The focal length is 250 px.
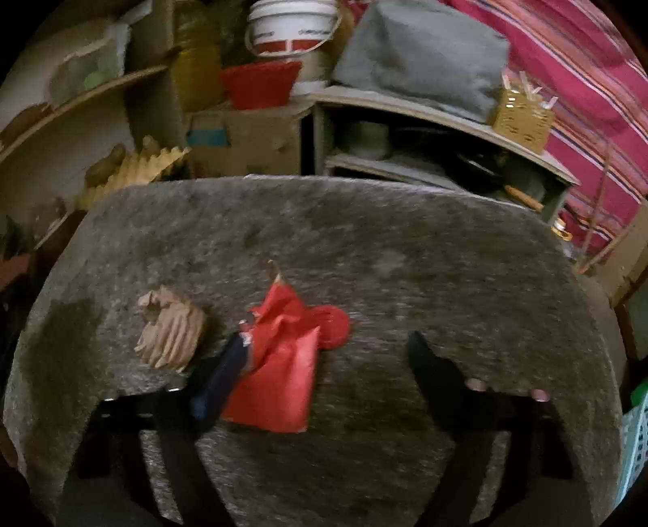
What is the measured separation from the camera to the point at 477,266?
0.21m

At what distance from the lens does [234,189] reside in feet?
0.87

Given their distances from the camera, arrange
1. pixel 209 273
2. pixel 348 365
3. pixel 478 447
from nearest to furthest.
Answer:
pixel 478 447 → pixel 348 365 → pixel 209 273

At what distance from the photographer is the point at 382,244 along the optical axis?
0.743 ft

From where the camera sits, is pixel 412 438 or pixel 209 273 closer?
pixel 412 438

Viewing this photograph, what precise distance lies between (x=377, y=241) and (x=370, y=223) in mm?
25

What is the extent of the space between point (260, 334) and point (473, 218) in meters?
0.27

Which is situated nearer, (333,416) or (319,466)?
(319,466)

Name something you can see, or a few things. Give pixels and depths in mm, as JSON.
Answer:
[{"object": "crumpled red foil wrapper", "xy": [280, 365], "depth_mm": 125}]

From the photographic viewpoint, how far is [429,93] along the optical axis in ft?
1.67

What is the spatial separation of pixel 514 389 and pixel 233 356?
0.19 metres

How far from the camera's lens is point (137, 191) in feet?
0.90

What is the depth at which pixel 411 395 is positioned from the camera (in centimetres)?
13.8

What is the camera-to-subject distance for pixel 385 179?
701 millimetres

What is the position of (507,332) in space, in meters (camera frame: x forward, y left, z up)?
(0.164, -0.153, -0.055)

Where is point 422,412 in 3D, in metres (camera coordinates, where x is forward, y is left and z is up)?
(0.130, -0.061, -0.092)

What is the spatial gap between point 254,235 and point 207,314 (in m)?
0.09

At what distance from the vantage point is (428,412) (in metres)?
0.13
